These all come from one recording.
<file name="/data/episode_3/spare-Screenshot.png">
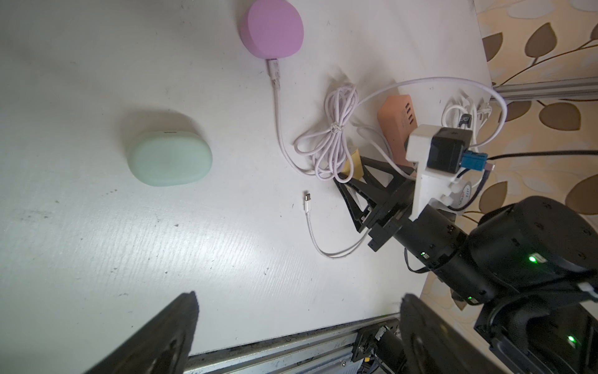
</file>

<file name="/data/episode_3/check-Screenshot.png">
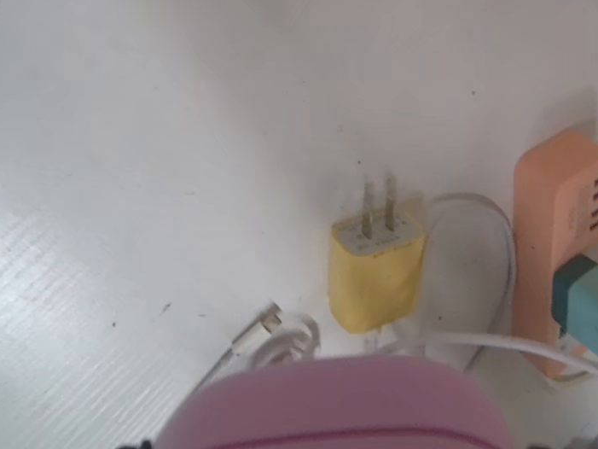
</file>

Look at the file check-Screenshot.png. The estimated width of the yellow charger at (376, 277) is 44mm.
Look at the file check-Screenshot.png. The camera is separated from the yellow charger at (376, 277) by 257mm.
